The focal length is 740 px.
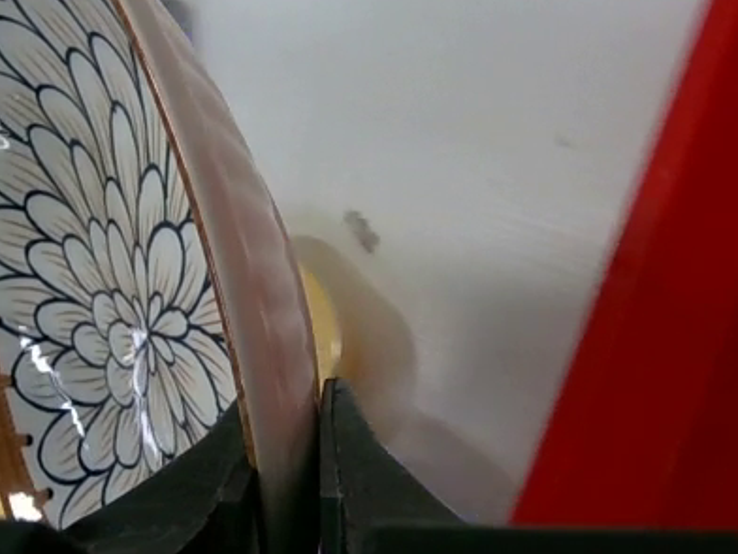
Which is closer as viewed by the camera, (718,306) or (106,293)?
(106,293)

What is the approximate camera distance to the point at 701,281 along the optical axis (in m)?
0.240

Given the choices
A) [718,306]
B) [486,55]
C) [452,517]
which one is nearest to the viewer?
[452,517]

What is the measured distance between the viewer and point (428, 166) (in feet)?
1.271

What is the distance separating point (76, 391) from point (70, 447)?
0.019 metres

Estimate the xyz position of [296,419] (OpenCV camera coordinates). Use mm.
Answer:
(-11, 21, 106)

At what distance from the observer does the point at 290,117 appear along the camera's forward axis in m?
0.462

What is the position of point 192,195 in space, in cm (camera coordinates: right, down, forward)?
(-2.5, -1.1, 10.2)

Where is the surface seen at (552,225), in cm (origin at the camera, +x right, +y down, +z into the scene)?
(8.2, -2.3, 33.7)

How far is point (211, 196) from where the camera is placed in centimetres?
10.2

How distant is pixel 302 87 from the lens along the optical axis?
46.4 centimetres

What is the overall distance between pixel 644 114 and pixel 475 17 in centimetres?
11.5

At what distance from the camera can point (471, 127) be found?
1.241 ft

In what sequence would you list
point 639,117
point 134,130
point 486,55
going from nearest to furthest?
point 134,130
point 639,117
point 486,55

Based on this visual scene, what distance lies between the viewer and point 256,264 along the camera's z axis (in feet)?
0.347

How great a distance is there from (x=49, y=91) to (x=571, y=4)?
26.2 centimetres

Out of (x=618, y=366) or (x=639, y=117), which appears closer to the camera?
(x=618, y=366)

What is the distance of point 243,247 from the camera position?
10.3cm

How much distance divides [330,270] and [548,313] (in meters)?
0.131

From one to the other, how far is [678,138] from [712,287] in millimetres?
54

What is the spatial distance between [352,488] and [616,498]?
0.596 ft

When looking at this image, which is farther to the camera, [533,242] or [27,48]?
[533,242]

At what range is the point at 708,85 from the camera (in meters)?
0.220
